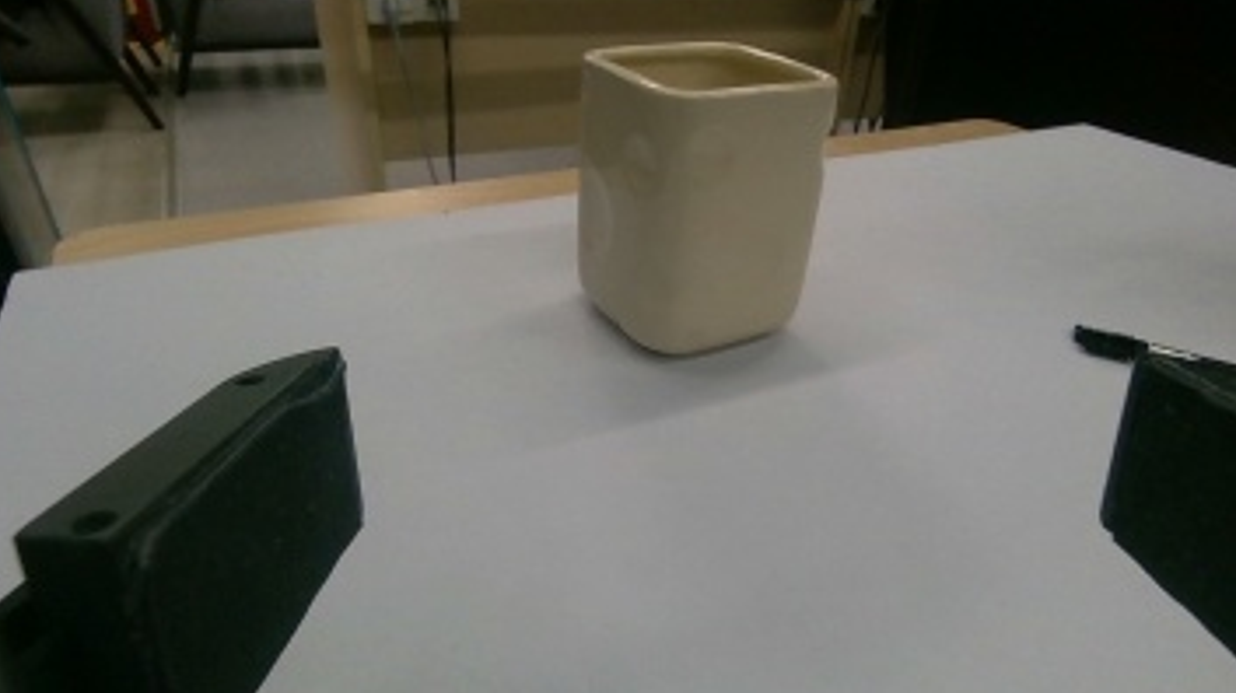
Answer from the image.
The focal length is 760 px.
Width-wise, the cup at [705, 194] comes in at 10cm.
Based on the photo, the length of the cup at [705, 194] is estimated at 13cm.
